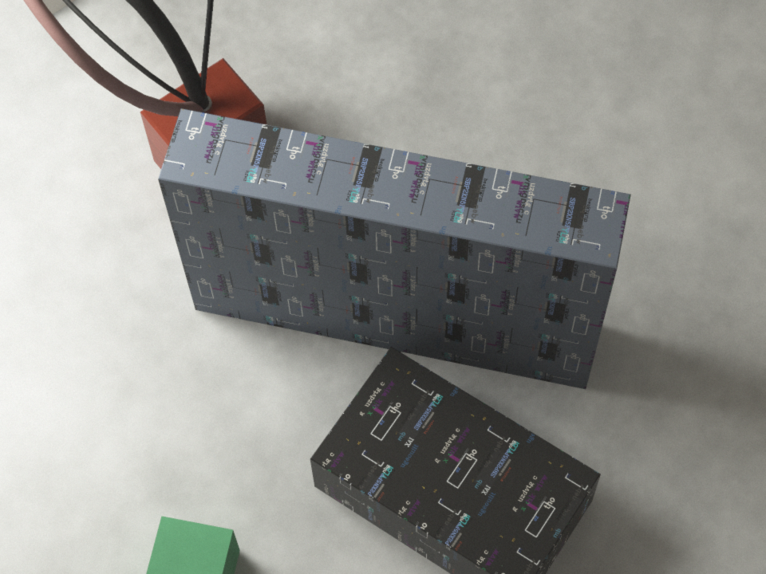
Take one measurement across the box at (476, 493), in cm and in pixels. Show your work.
True span ≈ 17.5 cm
Endpoints: (343, 413), (563, 546)
Span in pixels = √((563 - 343)² + (546 - 413)²) = 257 px
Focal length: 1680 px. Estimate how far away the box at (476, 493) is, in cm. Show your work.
Depth = focal length · true span / span in pixels = 1680 · 17.5 / 257 = 114.4 cm
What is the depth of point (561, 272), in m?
1.064
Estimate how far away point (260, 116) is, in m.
1.257
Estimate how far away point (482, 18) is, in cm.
136.6
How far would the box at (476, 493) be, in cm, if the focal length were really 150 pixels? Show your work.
Depth = focal length · true span / span in pixels = 150 · 17.5 / 257 = 10.2 cm
